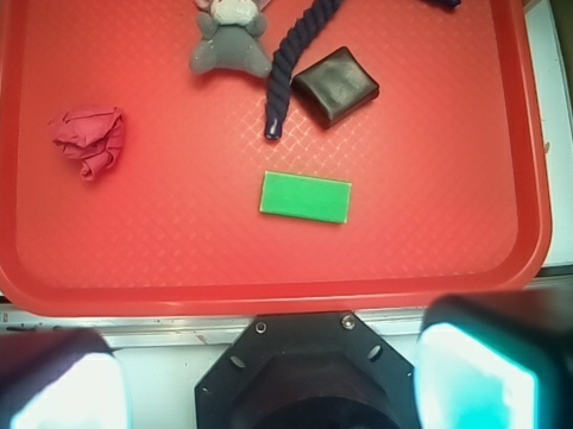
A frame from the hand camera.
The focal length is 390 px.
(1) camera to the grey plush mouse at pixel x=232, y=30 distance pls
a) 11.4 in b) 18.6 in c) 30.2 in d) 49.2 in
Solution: a
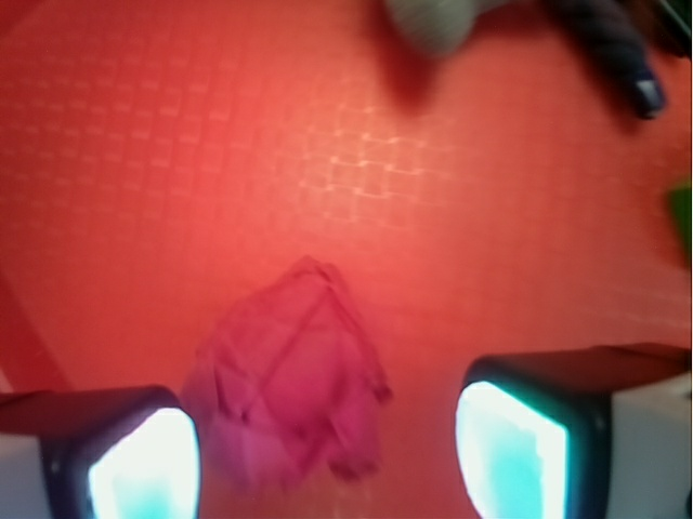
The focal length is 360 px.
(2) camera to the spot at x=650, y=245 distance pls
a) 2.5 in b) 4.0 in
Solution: b
